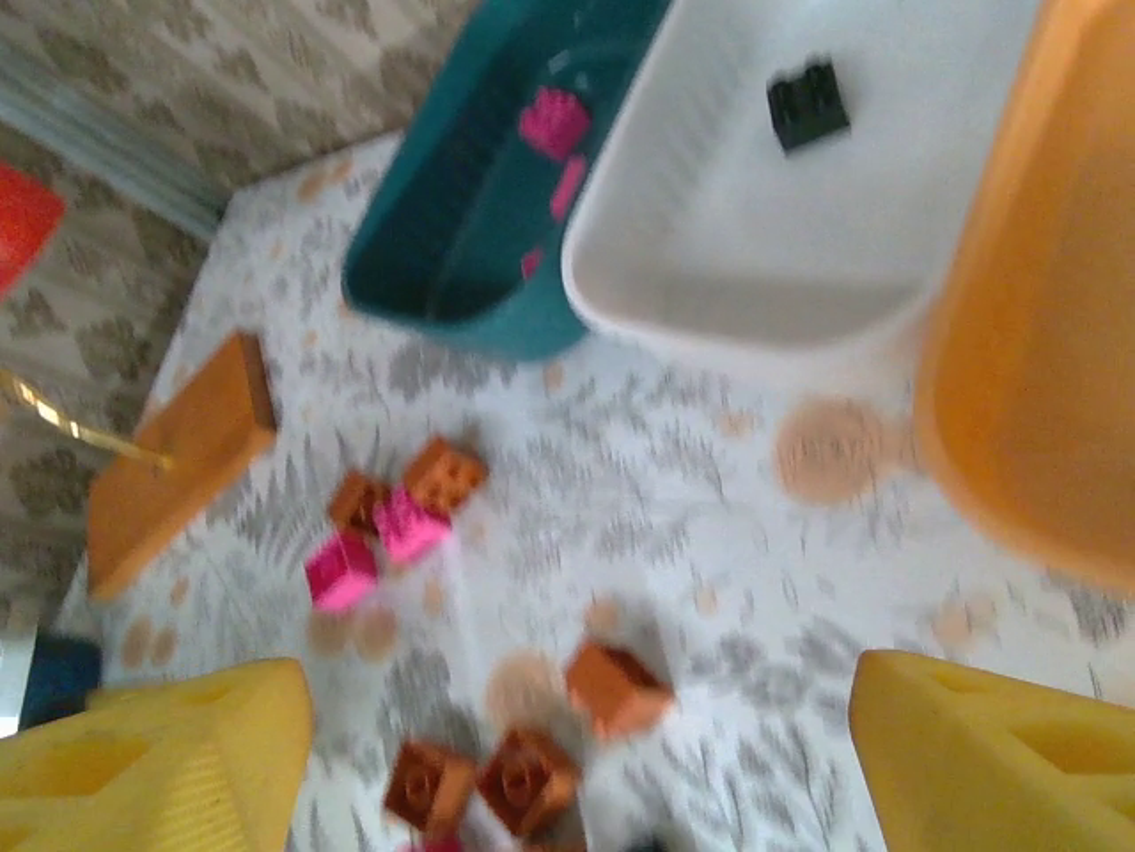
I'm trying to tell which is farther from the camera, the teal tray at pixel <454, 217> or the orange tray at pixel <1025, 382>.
The teal tray.
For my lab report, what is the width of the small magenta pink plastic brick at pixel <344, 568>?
4.2 cm.
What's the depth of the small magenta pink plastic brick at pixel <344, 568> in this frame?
38.5 cm.
